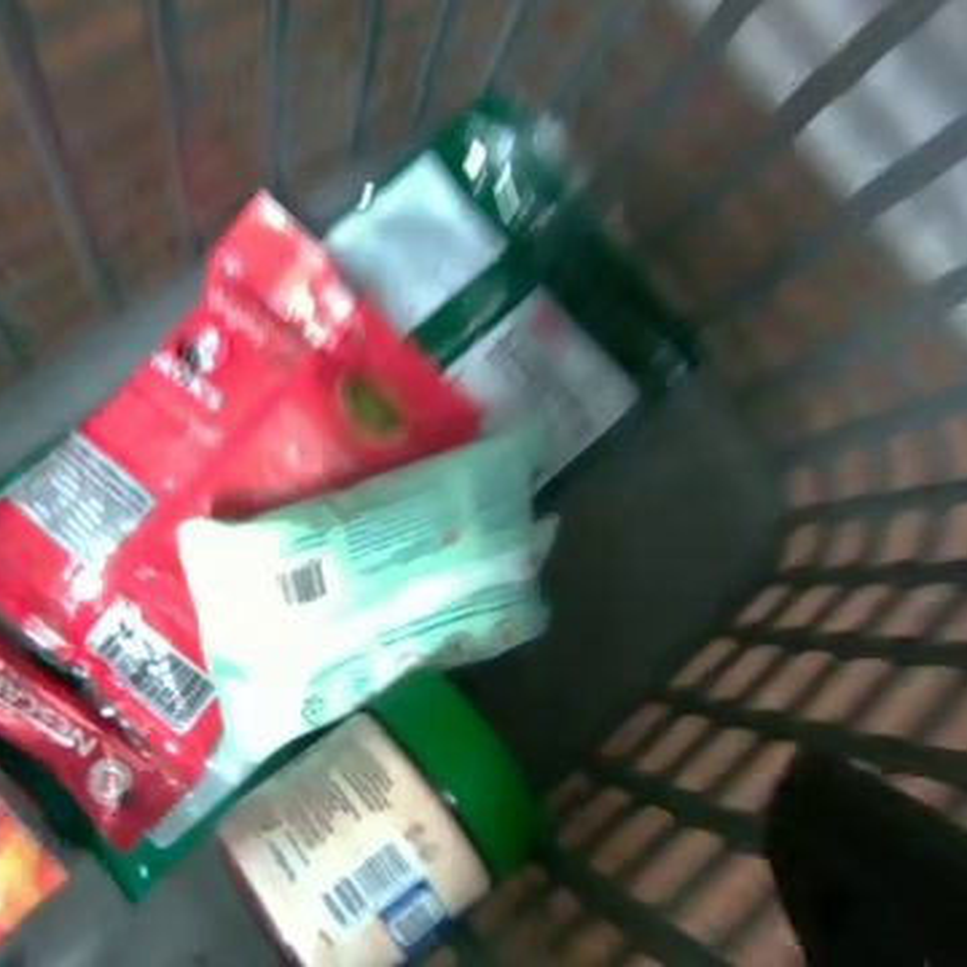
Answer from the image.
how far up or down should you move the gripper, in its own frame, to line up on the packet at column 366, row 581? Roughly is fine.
8cm down.
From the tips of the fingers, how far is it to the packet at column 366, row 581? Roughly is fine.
18cm.
